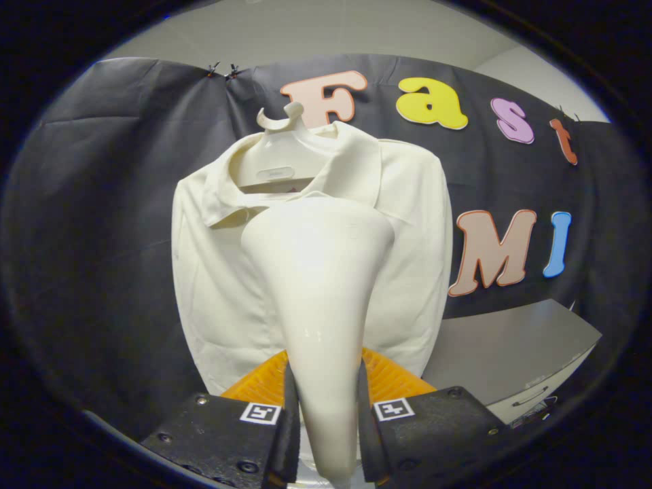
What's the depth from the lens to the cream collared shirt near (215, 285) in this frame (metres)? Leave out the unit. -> 0.259
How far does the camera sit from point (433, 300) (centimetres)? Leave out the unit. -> 23.1
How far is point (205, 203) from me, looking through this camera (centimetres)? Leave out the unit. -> 24.3
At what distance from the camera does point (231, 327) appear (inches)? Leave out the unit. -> 10.3
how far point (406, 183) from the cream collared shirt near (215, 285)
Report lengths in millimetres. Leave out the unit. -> 279
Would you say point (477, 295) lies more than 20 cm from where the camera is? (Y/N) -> Y.
